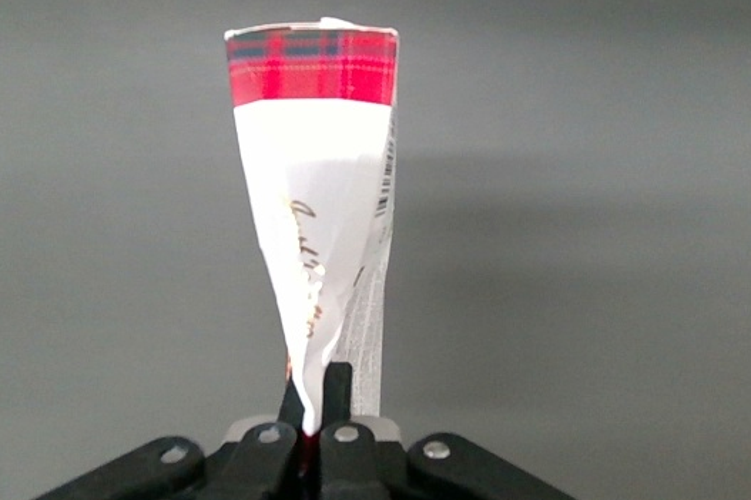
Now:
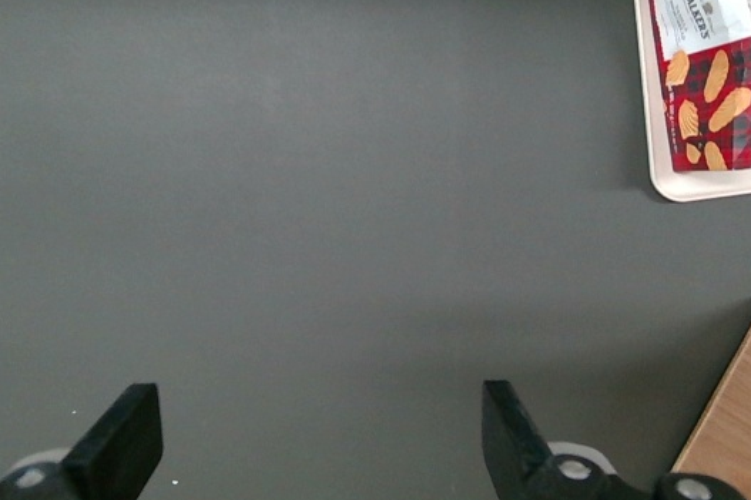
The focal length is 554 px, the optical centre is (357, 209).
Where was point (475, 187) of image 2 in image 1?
[729, 252]
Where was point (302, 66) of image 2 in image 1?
[529, 110]
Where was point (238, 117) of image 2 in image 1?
[448, 171]
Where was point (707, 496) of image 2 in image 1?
on the gripper
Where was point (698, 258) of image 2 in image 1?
out of view
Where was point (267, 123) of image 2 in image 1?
[482, 178]
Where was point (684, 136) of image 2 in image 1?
out of view
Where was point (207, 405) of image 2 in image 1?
hidden
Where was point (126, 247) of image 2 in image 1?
hidden
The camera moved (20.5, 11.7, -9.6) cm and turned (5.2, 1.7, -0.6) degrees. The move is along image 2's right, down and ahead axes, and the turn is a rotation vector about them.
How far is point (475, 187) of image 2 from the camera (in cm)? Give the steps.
Match in image 1: (729, 252)
Lens distortion: small
Corrected for the turn = (729, 252) rotated by (-5.2, -1.7, 0.6) degrees = (709, 306)
Disparity in x = 709 − 475 = 234 px
Pixels from centre = 709 − 357 = 352 px
Depth = (focal length × move right − pixels from centre × move ahead) ÷ disparity = (554 × 20.5 − 352 × (-9.6)) ÷ 234 = (11357 − (-3379.2)) ÷ 234 = 14736.2 ÷ 234 = 63.0 cm
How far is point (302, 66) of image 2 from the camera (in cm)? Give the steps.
Match in image 1: (529, 110)
Lens distortion: small
Corrected for the turn = (529, 110) rotated by (-5.2, -1.7, 0.6) degrees = (510, 164)
Disparity in x = 510 − 302 = 208 px
Pixels from centre = 510 − 357 = 153 px
Depth = (focal length × move right − pixels from centre × move ahead) ÷ disparity = (554 × 20.5 − 153 × (-9.6)) ÷ 208 = (11357 − (-1468.8)) ÷ 208 = 12825.8 ÷ 208 = 61.7 cm
